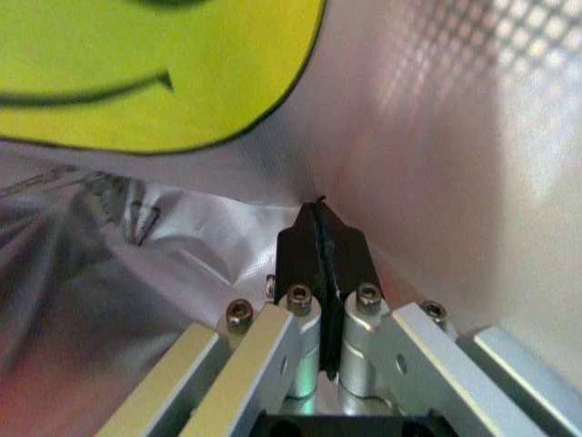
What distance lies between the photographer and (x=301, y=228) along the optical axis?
4.92 inches

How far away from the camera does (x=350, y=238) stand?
0.391ft

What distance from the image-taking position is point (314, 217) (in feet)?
0.432
